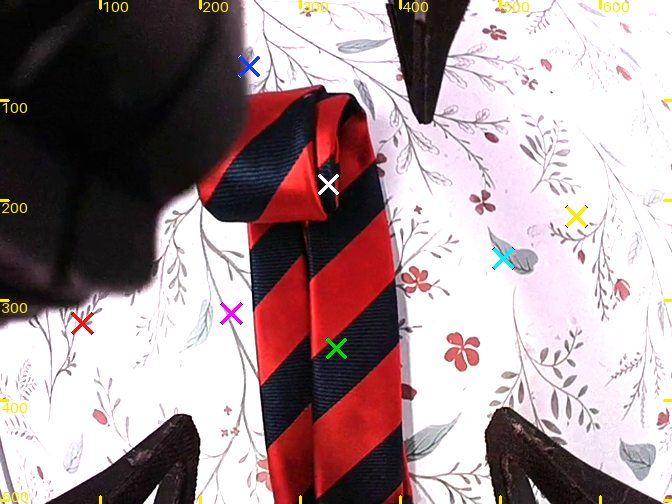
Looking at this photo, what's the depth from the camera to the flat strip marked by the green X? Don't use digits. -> Thirteen centimetres
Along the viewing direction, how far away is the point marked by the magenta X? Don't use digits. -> Fifteen centimetres
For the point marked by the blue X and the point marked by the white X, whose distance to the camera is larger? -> The point marked by the blue X
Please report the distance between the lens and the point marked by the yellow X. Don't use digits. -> Fifteen centimetres
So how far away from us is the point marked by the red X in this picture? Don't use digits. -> Fifteen centimetres
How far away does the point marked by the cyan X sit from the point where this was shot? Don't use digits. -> Fifteen centimetres
